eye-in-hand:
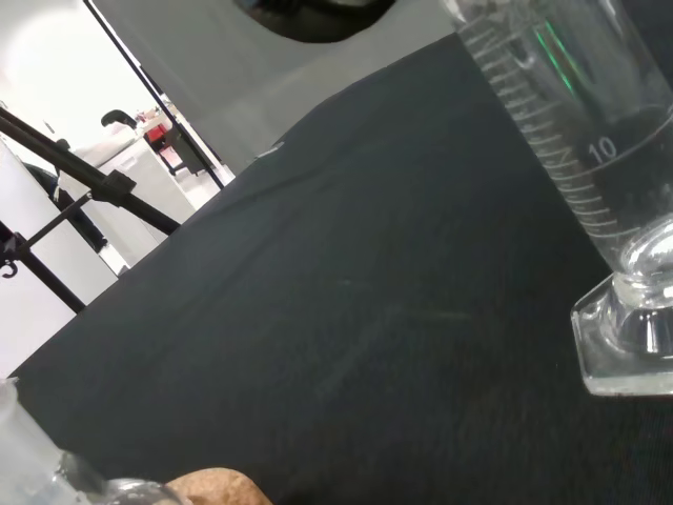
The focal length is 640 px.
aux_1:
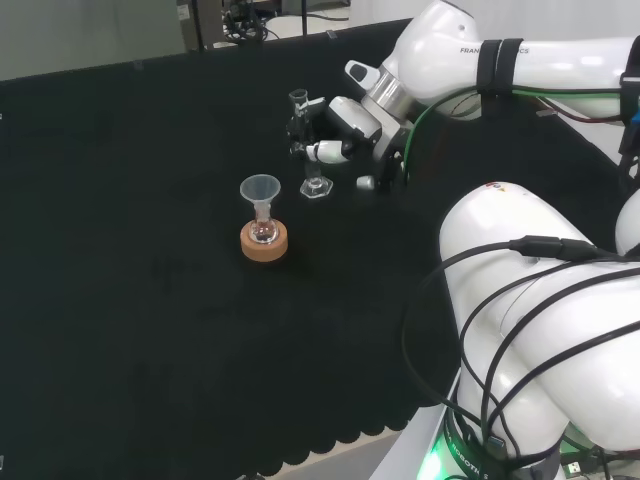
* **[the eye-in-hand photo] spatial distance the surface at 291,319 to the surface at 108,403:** 13 centimetres.
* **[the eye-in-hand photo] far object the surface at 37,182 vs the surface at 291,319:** The surface at 37,182.
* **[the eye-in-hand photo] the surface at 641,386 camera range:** 17 centimetres.
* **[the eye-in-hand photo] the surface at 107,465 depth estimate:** 31 centimetres.
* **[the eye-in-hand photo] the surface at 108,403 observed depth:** 38 centimetres.
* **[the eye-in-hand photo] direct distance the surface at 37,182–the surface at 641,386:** 368 centimetres.
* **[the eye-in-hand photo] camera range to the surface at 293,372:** 28 centimetres.
